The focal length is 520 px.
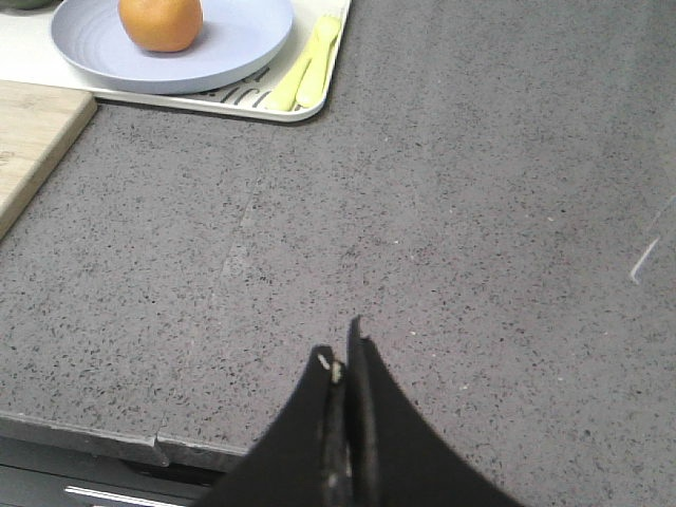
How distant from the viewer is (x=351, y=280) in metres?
0.35

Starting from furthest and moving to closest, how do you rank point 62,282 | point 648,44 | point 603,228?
point 648,44
point 603,228
point 62,282

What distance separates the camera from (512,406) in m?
0.30

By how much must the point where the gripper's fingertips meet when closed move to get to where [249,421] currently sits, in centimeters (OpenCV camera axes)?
(-5.0, 6.7, 17.0)

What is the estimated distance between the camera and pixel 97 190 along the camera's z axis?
39.5cm

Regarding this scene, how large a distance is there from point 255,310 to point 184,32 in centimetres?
29.3

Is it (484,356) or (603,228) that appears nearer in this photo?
(484,356)

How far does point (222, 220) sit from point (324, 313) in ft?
0.35

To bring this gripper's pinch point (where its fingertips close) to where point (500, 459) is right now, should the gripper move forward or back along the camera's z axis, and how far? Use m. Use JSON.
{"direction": "forward", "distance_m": 0.162}

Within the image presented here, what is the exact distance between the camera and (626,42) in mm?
557

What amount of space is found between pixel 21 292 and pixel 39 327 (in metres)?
0.03

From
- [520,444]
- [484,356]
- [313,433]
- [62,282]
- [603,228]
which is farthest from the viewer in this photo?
[603,228]

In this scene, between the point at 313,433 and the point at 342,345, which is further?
the point at 342,345

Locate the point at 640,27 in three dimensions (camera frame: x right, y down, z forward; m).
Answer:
(0.337, -0.235, 0.577)

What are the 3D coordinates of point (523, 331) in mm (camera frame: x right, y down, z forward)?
(118, 56, 328)

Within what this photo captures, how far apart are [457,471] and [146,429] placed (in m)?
0.26

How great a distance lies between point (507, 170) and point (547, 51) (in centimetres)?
19.9

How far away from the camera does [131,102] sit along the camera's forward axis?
46.6 cm

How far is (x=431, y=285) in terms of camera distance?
34.8cm

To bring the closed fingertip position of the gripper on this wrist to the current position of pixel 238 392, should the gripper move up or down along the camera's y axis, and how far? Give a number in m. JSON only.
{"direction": "down", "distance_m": 0.054}

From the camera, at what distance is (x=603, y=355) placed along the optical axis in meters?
0.32

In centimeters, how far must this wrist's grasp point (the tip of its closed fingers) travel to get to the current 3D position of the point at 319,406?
3.2

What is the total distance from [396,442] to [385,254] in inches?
11.42

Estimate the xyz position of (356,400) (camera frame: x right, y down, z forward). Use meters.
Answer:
(0.004, 0.027, 0.090)

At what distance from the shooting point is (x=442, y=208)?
39.4 cm

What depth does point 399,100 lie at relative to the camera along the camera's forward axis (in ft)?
1.58
